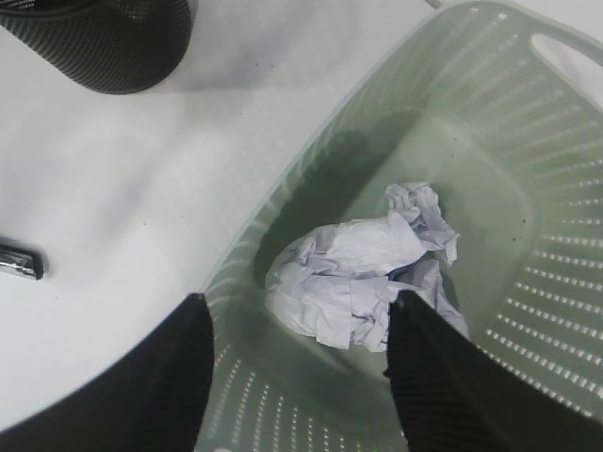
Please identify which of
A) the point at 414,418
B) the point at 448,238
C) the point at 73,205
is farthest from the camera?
the point at 73,205

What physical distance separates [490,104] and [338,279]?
12.0 centimetres

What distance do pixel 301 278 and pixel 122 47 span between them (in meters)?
0.130

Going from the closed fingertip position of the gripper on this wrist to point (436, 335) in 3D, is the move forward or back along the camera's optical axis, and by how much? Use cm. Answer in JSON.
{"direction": "back", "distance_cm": 2.9}

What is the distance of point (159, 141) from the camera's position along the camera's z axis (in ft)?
0.837

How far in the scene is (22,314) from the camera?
246 millimetres

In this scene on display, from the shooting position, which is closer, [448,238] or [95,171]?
[448,238]

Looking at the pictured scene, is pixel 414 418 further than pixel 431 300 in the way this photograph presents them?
No

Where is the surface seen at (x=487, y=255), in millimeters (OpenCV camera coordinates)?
(108, 28, 271)

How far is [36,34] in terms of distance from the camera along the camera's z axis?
0.551 ft

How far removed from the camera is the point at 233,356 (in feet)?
0.804

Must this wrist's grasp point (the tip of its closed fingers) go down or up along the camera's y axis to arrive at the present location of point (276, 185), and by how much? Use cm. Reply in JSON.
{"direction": "up", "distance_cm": 3.4}

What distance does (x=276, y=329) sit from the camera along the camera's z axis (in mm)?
258

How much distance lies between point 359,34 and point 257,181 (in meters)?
0.104

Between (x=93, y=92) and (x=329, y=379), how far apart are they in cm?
20.4

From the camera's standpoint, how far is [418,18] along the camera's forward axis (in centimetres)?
27.3

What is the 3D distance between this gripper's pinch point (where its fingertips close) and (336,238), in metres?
0.095

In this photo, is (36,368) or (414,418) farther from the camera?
(36,368)

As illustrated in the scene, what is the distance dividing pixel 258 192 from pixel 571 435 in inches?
8.36

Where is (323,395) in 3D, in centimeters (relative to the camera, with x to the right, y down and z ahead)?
(1.1, 10.5, 26.0)

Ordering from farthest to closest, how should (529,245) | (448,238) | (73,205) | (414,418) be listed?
1. (529,245)
2. (73,205)
3. (448,238)
4. (414,418)

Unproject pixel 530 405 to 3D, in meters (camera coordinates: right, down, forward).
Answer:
(0.034, 0.030, 0.070)

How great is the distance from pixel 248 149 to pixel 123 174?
0.069m

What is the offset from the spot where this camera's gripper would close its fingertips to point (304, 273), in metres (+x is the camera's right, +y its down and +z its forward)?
(0.002, 0.006, 0.104)

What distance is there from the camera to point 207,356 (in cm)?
11.0

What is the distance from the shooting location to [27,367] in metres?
0.245

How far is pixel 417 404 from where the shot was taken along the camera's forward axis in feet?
0.315
